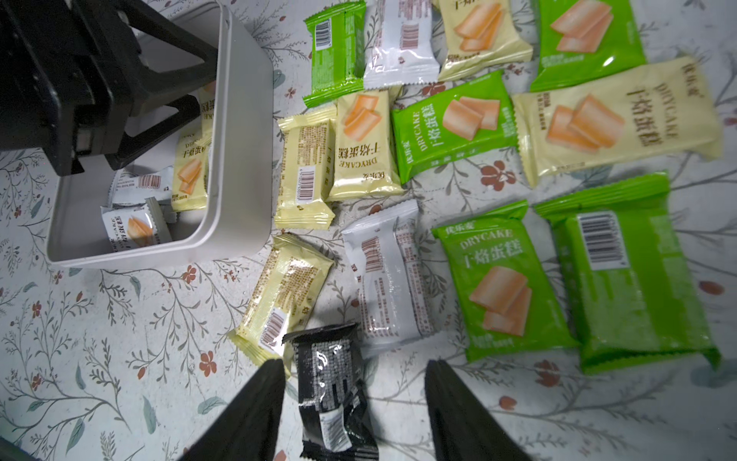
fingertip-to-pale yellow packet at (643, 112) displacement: right by 143 millimeters / up by 77 millimeters / forward by 78 millimeters
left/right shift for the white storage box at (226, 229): left by 89 millimeters
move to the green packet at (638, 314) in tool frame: right by 127 millimeters / up by 2 millimeters / forward by 26 millimeters
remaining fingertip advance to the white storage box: 91 millimeters
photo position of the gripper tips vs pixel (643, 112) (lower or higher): lower
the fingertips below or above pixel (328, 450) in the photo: above
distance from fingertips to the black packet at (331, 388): 60 millimeters
